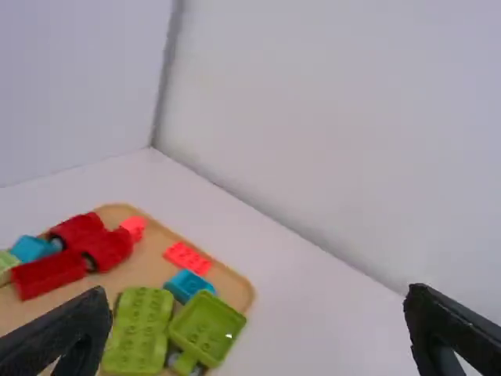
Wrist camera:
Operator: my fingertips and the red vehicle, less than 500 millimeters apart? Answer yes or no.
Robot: Yes
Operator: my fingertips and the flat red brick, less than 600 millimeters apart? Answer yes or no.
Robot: Yes
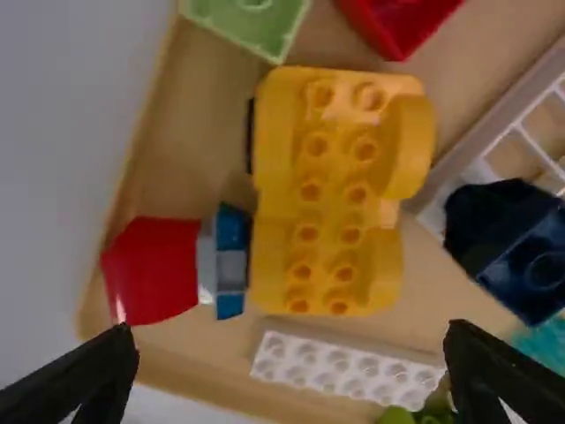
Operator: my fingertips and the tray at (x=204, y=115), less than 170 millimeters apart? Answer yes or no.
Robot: Yes
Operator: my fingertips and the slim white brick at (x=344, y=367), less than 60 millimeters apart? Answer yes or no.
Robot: No
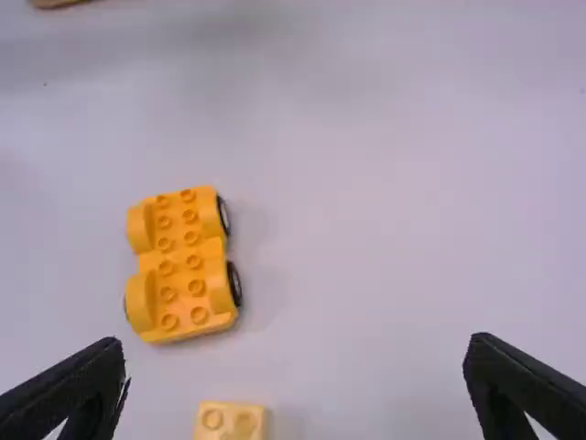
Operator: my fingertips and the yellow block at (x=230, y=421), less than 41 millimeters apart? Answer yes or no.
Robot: No
